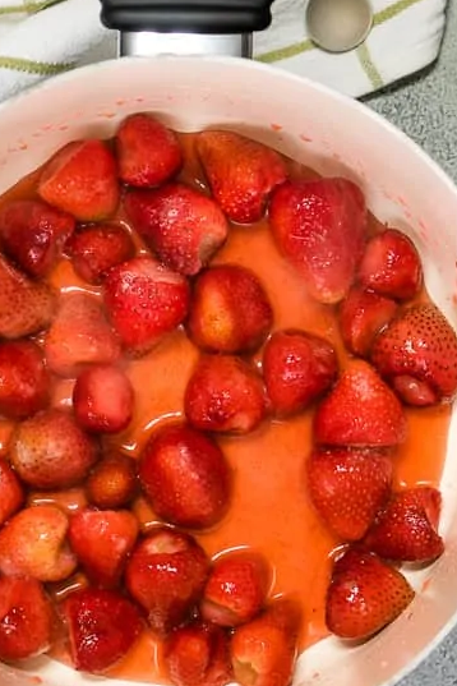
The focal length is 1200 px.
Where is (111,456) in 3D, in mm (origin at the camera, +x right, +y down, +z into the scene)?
(-72, 71, 743)

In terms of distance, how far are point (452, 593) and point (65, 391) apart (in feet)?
0.87

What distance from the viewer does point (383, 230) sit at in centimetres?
77

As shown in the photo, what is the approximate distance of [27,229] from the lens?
74cm

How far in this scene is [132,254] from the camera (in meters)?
0.75

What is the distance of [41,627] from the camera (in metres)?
0.72

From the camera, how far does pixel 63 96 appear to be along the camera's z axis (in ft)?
2.29

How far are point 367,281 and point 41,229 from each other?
0.20 meters

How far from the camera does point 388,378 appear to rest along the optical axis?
2.46 ft

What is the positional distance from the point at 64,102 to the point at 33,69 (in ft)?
0.21

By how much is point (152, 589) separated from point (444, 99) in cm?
39

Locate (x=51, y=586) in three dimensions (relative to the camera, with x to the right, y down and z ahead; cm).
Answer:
(-11, 15, 74)

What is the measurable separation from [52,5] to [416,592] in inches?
17.4

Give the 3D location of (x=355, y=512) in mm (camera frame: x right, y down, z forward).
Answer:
(77, 103, 729)

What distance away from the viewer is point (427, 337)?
29.1 inches

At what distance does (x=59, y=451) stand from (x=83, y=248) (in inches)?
4.9

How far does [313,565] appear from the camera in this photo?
751mm

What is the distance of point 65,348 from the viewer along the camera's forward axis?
733mm
